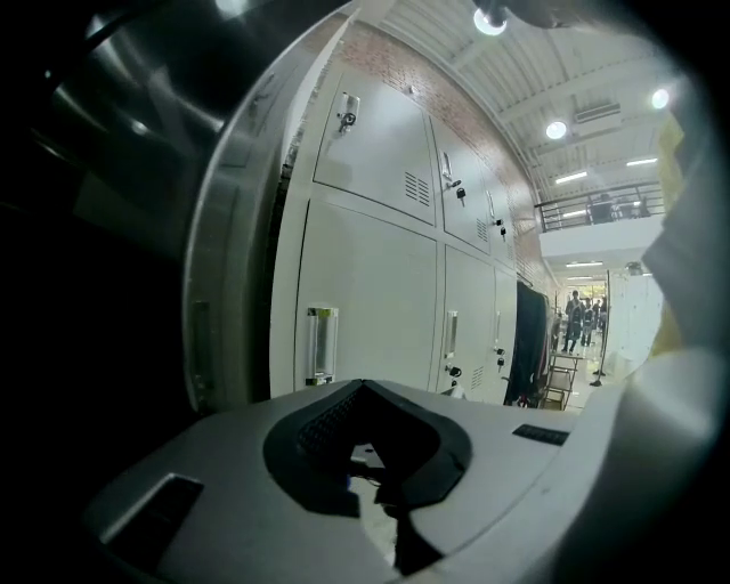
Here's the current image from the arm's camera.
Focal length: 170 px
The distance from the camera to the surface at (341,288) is 24cm.
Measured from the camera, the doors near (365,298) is 25cm away.
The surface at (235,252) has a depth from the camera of 17cm.
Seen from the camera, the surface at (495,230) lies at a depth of 51cm.
